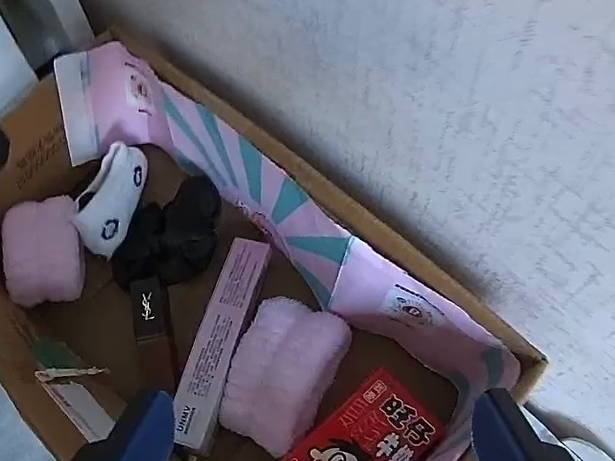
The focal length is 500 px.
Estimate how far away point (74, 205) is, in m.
0.27
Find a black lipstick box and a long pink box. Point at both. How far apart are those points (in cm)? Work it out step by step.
Black lipstick box: at (148, 311), depth ~ 27.6 cm
Long pink box: at (224, 343), depth ~ 26.4 cm
Difference in the image plane ~ 5.1 cm
Depth difference = 27.6 - 26.4 = 1.2 cm
Total distance = sqrt(difference in the image plane**2 + depth difference**2) = sqrt(5.1**2 + 1.2**2) = 5.2 cm
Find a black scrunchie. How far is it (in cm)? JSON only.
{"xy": [176, 234], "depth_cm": 27.9}
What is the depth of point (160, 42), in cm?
25.1
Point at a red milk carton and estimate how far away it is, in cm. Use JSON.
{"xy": [357, 459], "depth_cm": 22.2}
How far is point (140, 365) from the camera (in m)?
0.27
